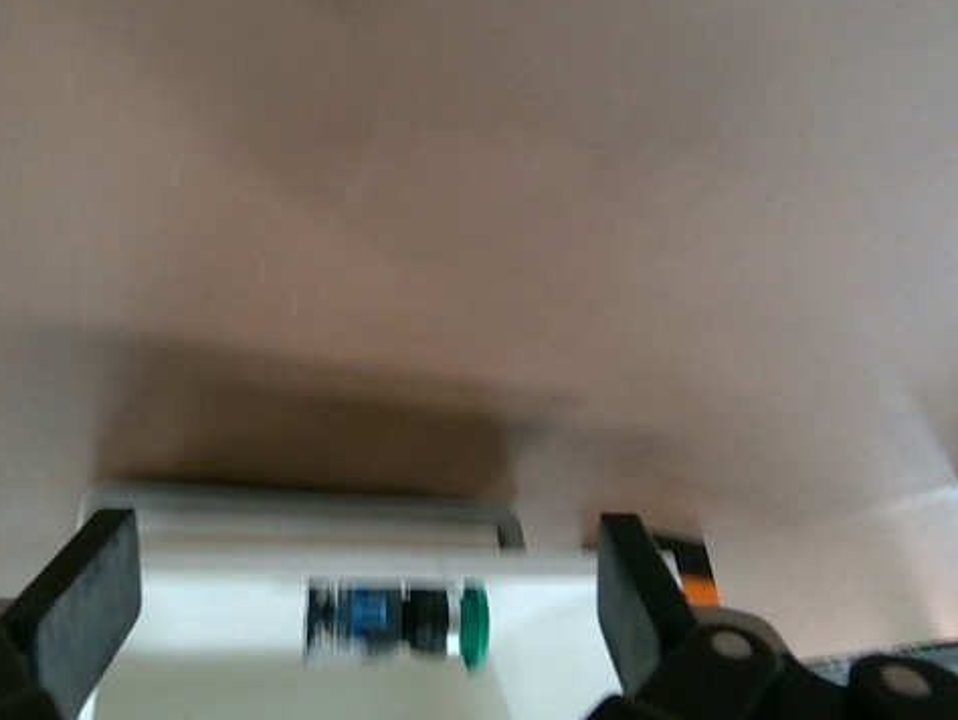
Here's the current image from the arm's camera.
What is the distance between the camera and the green button @ 407,621 in cm? Roughly is fine. Return JSON.
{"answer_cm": 50}
In the wrist camera's image, what's the vertical gap between the green button @ 407,621 and the gripper's pointing direction in cm? Roughly is fine. Return JSON. Use signs: + is up.
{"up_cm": -20}
